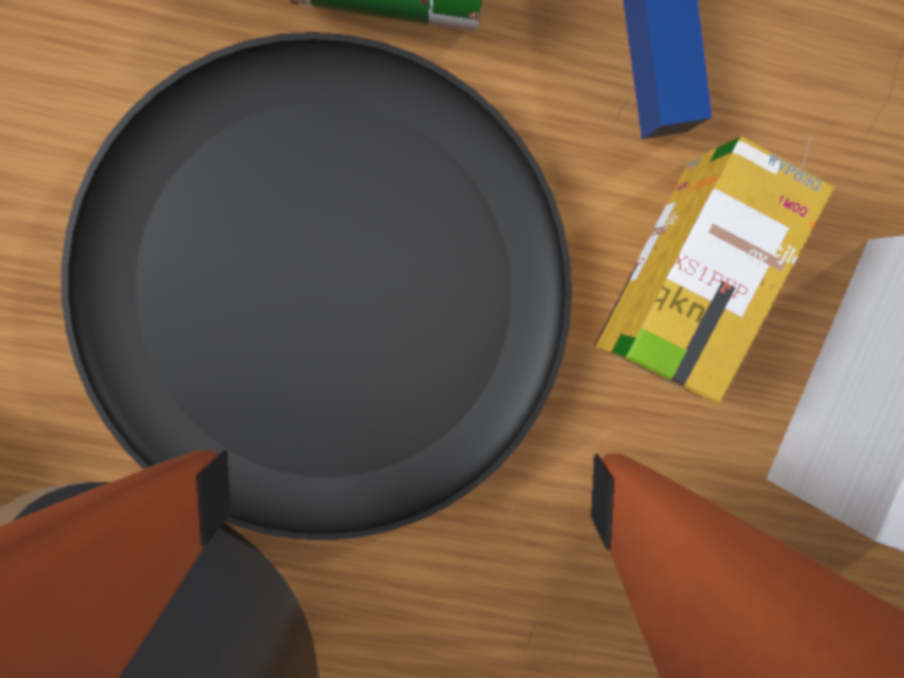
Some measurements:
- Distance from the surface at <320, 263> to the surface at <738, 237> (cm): 11
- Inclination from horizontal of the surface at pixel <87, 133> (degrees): 0
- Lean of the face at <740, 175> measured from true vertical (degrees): 90
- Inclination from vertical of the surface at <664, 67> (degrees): 89
